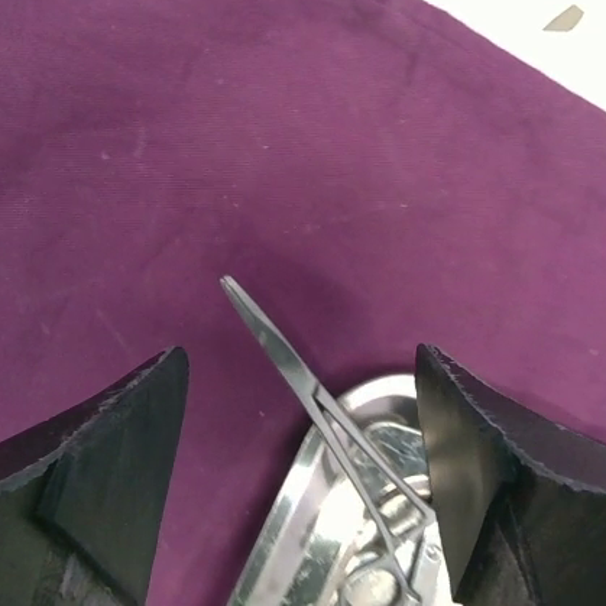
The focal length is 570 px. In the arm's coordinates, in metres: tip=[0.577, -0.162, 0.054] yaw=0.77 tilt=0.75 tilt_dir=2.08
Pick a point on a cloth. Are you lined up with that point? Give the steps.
Cloth: at (123, 107)
Going straight down, the gripper lands at: (283, 329)
Error right in the picture ≈ -0.046 m
Error up in the picture ≈ 0.066 m
Picture right, in the arm's axes = (cos(yaw), sin(yaw)) = (cos(0.77), sin(0.77)) = (0.718, 0.696)
Picture up, in the arm's axes = (-sin(yaw), cos(yaw)) = (-0.696, 0.718)
Move = error right × picture right + error up × picture up = -0.046 × (0.718, 0.696) + 0.066 × (-0.696, 0.718) = (-0.079, 0.015) m
Target = tip + move = (0.577, -0.162) + (-0.079, 0.015) = (0.498, -0.147) m
Length of the move = √((-0.079)² + 0.015²) = 0.080 m
Lined up (within 0.02 m)? 0.080 ≥ 0.02, so no
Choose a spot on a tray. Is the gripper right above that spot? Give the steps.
Tray: at (318, 534)
Going straight down, the gripper lands at: (283, 329)
Error right in the picture ≈ 0.012 m
Error up in the picture ≈ -0.071 m
Picture right, in the arm's axes = (cos(yaw), sin(yaw)) = (cos(0.77), sin(0.77)) = (0.718, 0.696)
Picture up, in the arm's axes = (-sin(yaw), cos(yaw)) = (-0.696, 0.718)
Move = error right × picture right + error up × picture up = 0.012 × (0.718, 0.696) + (-0.071) × (-0.696, 0.718) = (0.058, -0.043) m
Target = tip + move = (0.577, -0.162) + (0.058, -0.043) = (0.635, -0.205) m
Length of the move = √(0.058² + (-0.043)²) = 0.072 m
Lined up (within 0.02 m)? 0.072 ≥ 0.02, so no
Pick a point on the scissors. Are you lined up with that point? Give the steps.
Scissors: at (310, 389)
Going straight down, the gripper lands at: (283, 329)
Error right in the picture ≈ 0.008 m
Error up in the picture ≈ -0.020 m
Picture right, in the arm's axes = (cos(yaw), sin(yaw)) = (cos(0.77), sin(0.77)) = (0.718, 0.696)
Picture up, in the arm's axes = (-sin(yaw), cos(yaw)) = (-0.696, 0.718)
Move = error right × picture right + error up × picture up = 0.008 × (0.718, 0.696) + (-0.020) × (-0.696, 0.718) = (0.020, -0.009) m
Target = tip + move = (0.577, -0.162) + (0.020, -0.009) = (0.597, -0.171) m
Length of the move = √(0.020² + (-0.009)²) = 0.022 m
Lined up (within 0.02 m)? 0.022 ≥ 0.02, so no
